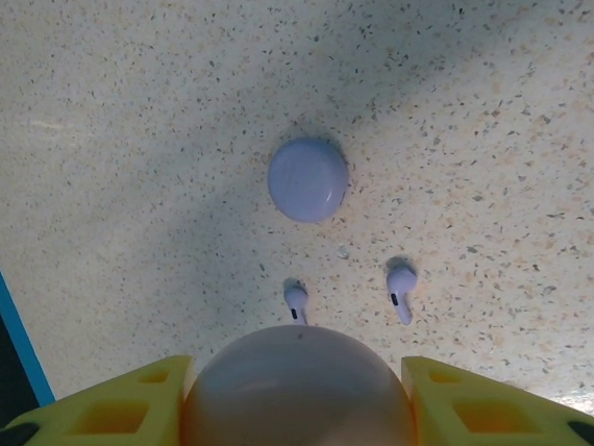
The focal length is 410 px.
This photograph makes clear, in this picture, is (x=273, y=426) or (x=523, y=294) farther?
(x=523, y=294)

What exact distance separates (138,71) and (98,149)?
0.085m

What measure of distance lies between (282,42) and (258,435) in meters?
0.224

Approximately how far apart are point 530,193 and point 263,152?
0.506ft

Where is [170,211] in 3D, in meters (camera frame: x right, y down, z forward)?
(-0.100, -0.009, 0.321)

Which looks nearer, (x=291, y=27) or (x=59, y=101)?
(x=291, y=27)

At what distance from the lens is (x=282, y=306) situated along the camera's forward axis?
278 mm

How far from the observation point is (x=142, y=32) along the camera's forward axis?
302 millimetres

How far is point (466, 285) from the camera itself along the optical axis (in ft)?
0.696

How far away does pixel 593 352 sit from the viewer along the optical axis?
18.7 centimetres

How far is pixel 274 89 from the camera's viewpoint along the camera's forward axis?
0.252 metres

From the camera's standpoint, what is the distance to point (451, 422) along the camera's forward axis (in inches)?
2.52

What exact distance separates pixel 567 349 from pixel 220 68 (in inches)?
10.04

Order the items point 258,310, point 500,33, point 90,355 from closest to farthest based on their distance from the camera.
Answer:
point 500,33 < point 258,310 < point 90,355

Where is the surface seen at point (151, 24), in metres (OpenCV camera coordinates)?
(-0.106, -0.145, 0.297)

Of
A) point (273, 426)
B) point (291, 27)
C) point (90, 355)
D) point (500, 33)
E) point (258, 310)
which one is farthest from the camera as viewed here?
point (90, 355)

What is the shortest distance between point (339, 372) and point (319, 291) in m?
0.184

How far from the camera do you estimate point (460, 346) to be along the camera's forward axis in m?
0.219

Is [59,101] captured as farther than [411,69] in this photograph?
Yes

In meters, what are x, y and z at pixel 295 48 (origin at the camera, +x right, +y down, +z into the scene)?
(-0.001, -0.102, 0.240)

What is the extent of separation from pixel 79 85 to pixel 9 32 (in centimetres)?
12.1

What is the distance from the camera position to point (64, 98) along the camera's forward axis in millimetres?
370

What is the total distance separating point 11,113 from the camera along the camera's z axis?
424 mm
